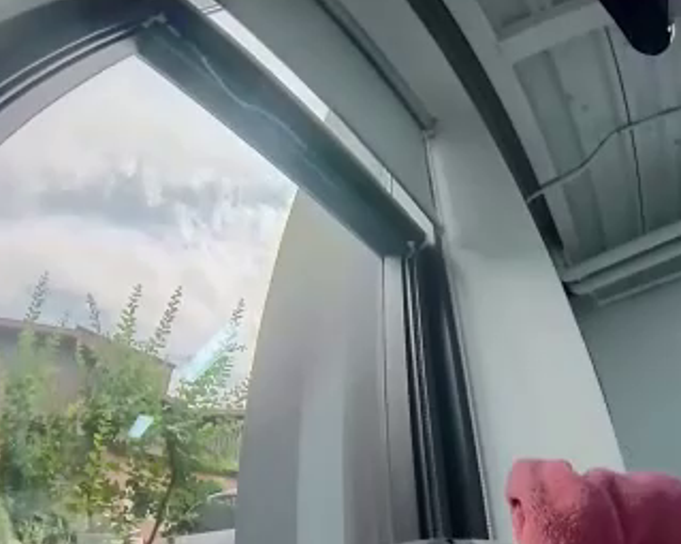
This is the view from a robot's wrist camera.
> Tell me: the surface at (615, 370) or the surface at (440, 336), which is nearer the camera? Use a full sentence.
In this photo, of the surface at (615, 370) and the surface at (440, 336), the one closer to the camera is the surface at (440, 336).
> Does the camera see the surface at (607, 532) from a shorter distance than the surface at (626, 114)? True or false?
True.
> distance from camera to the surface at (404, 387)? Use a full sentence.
From where the picture was taken, the surface at (404, 387) is about 514 mm away.
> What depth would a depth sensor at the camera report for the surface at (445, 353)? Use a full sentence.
Looking through the camera, the surface at (445, 353) is about 545 mm away.
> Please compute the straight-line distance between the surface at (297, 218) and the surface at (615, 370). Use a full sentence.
The segment joining the surface at (297, 218) and the surface at (615, 370) has a length of 1967 mm.
